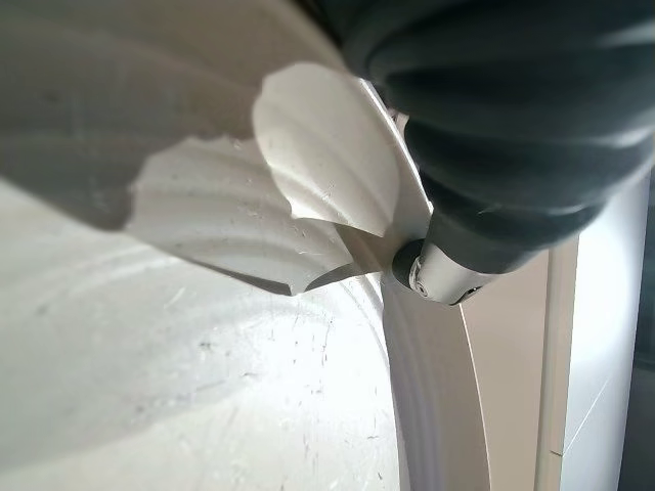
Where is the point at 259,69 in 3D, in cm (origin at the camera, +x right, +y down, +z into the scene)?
(-1.8, -4.6, 7.7)

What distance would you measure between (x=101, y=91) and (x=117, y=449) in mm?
72

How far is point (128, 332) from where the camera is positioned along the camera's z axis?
0.220 ft

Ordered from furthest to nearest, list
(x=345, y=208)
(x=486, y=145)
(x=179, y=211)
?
(x=345, y=208), (x=179, y=211), (x=486, y=145)

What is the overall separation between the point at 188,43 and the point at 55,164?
36mm

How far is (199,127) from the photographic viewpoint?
0.08m

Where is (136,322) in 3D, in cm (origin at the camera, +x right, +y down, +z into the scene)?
(-4.2, 1.3, 6.9)

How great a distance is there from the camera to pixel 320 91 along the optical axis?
0.09 m

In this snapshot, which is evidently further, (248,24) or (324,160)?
(324,160)

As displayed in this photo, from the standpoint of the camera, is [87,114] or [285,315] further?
[285,315]

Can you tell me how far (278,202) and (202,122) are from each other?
0.03 metres

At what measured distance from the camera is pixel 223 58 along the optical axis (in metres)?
0.07

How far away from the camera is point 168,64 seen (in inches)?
2.73

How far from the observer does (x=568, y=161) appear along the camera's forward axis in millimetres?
51

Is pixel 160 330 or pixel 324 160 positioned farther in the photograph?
pixel 324 160

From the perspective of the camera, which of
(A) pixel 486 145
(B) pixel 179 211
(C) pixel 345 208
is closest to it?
(A) pixel 486 145

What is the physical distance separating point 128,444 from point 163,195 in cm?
5.4

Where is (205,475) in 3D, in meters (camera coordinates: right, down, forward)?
(-0.033, 0.054, 0.083)

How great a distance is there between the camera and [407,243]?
0.405ft

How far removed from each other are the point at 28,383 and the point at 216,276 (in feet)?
0.13

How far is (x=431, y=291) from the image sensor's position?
106 millimetres

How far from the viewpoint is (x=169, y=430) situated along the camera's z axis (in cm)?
7.2

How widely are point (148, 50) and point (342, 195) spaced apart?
0.203 feet
